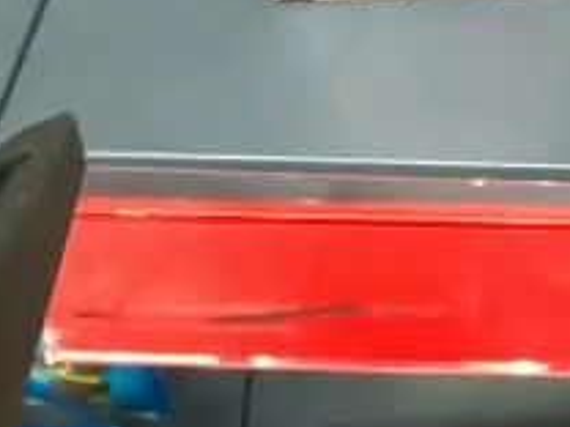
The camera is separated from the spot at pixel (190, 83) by 222 mm.
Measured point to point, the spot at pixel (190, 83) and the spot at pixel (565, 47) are 96 mm apart.
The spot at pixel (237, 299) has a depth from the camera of 216 mm.
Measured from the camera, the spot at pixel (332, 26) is 231 mm away.
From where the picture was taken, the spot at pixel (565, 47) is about 222 mm away.
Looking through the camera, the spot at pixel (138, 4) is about 240 mm away.
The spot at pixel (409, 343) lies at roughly 219 mm from the camera.
